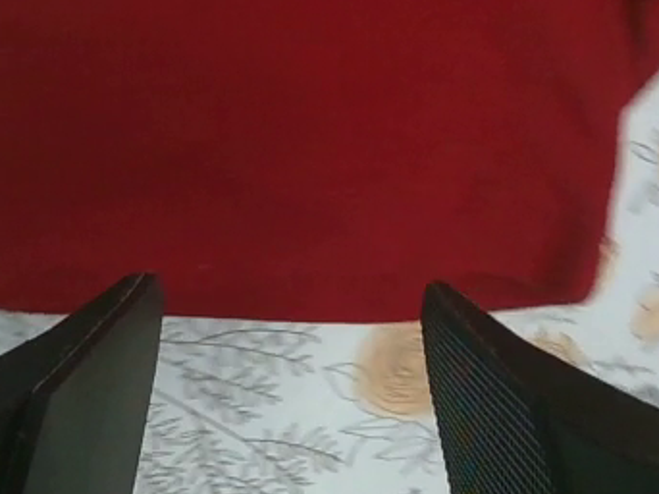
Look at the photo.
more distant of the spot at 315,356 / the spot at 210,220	spot at 315,356
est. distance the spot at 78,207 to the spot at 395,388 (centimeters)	10.9
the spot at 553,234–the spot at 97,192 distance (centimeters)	12.6
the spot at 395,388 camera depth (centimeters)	23.0
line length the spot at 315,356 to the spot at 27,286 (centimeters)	8.0
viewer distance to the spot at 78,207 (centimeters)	17.5
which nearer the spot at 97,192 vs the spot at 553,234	spot at 97,192
